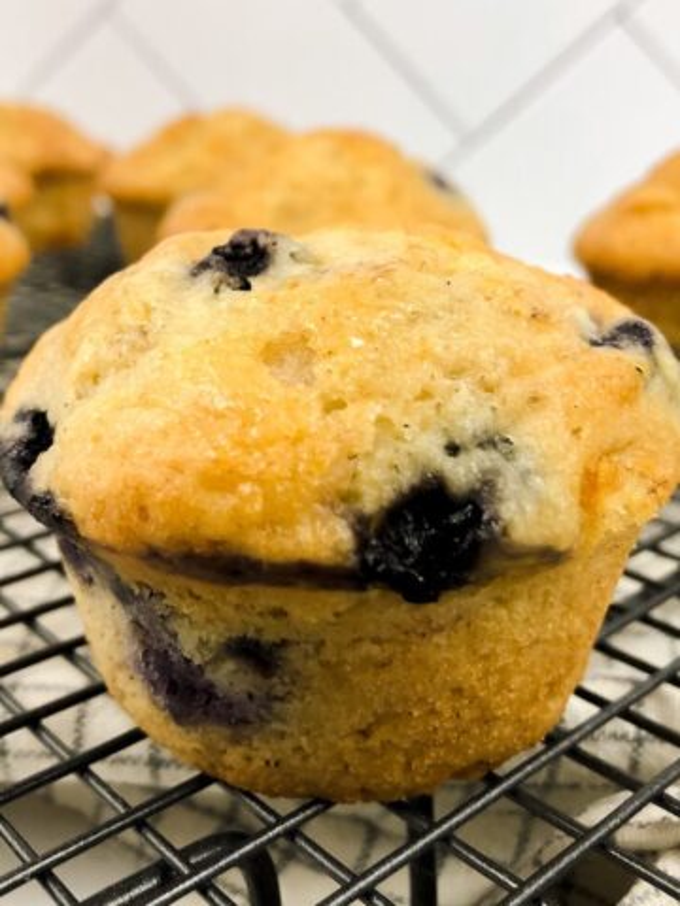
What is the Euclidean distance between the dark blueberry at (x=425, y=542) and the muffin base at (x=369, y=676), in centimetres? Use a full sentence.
The real-world distance between the dark blueberry at (x=425, y=542) and the muffin base at (x=369, y=676) is approximately 2.1 centimetres.

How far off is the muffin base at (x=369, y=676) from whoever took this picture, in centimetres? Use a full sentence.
From where the picture was taken, the muffin base at (x=369, y=676) is about 22.3 centimetres away.

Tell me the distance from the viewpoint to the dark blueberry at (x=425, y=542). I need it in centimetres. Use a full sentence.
Looking through the camera, the dark blueberry at (x=425, y=542) is about 21.2 centimetres away.

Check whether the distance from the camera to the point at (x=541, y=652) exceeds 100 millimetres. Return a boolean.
true

